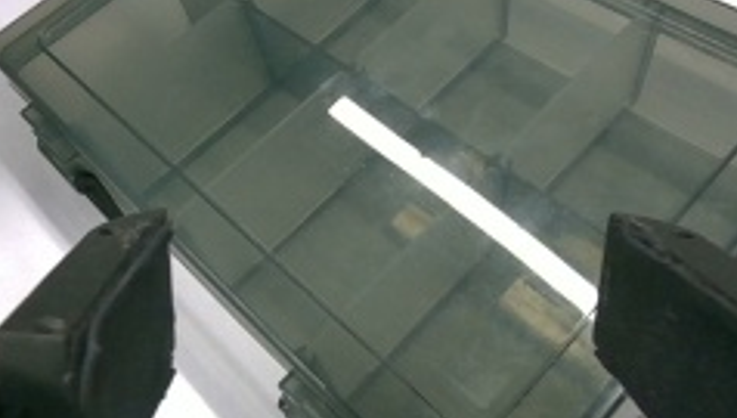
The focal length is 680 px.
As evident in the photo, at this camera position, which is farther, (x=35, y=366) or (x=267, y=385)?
(x=267, y=385)

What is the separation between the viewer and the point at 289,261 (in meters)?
0.150

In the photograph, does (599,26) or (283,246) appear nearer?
(283,246)

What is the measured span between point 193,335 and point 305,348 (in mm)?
65

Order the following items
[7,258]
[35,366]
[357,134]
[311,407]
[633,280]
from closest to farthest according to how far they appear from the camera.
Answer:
[35,366] → [633,280] → [311,407] → [357,134] → [7,258]

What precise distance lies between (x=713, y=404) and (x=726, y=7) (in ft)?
0.410

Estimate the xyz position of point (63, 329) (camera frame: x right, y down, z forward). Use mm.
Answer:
(-31, 12, 66)

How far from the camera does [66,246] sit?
214 millimetres

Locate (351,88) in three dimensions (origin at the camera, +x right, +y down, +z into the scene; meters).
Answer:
(-0.005, -0.032, 0.177)

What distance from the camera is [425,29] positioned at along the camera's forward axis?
0.194 metres

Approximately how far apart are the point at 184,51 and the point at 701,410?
6.48 inches

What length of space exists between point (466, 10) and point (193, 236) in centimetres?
10.7

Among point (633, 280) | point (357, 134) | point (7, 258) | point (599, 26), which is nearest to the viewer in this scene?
point (633, 280)

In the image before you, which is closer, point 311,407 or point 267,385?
point 311,407

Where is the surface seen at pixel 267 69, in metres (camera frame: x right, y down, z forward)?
(-0.033, -0.046, 0.219)

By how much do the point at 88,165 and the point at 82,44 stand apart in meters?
0.041

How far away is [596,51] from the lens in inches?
6.60

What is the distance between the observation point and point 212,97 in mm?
212

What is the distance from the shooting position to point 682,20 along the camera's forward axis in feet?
0.567

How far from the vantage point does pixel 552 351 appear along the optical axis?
0.439 ft

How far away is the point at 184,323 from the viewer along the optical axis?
0.194 m

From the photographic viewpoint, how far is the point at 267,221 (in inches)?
6.18

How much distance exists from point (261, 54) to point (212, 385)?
0.340 feet
